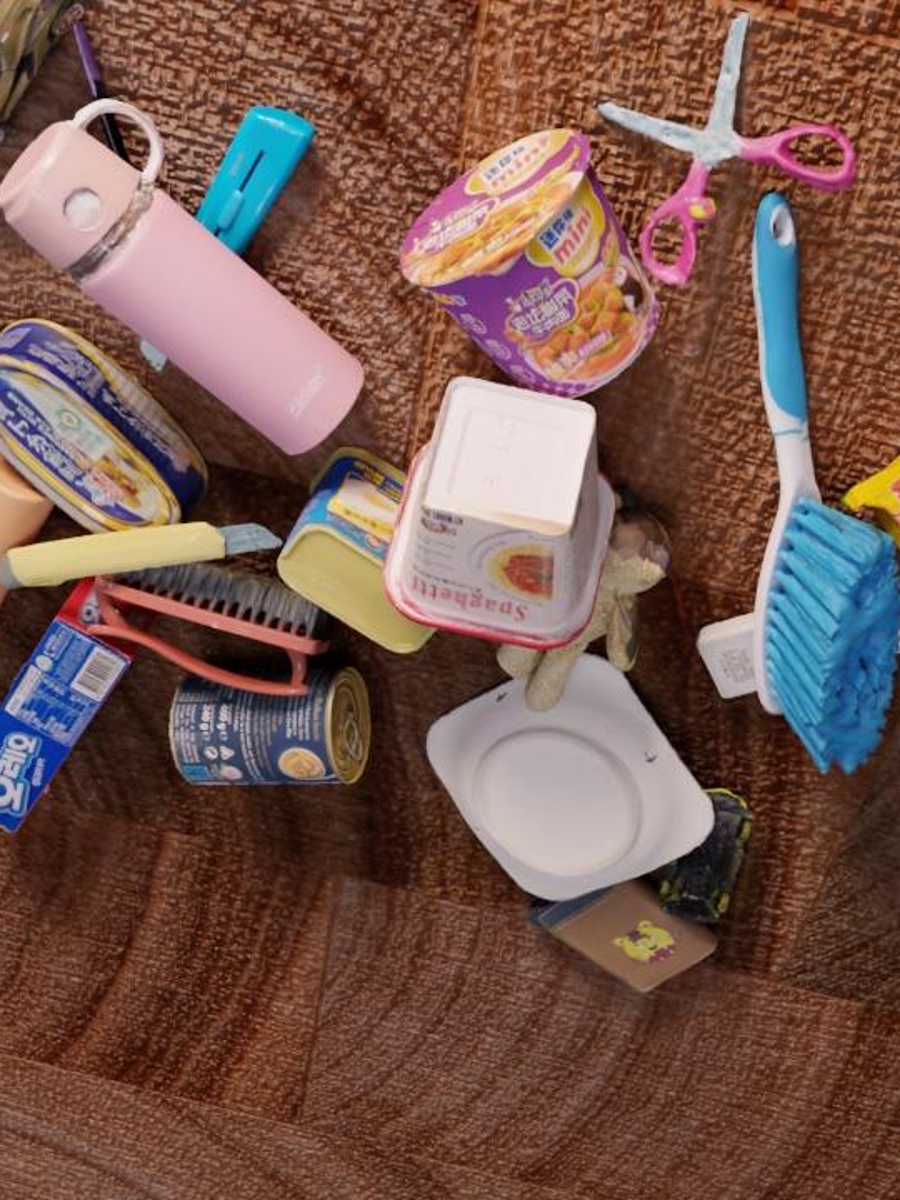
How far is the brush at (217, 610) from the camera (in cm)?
94.3
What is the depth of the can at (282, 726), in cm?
99.2
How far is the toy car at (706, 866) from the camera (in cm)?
103.8
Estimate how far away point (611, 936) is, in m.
1.078
